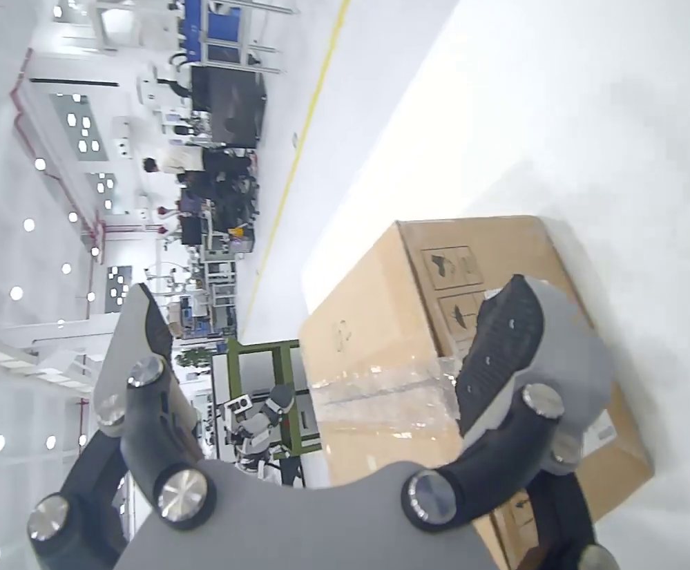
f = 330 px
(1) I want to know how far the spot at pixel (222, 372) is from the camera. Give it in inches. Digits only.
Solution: 83.6
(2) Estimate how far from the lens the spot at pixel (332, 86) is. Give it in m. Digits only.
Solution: 2.332
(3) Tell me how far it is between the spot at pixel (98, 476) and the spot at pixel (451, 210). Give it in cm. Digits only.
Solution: 43.7
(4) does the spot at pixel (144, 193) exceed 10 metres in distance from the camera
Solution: no
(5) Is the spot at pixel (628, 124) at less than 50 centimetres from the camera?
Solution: yes
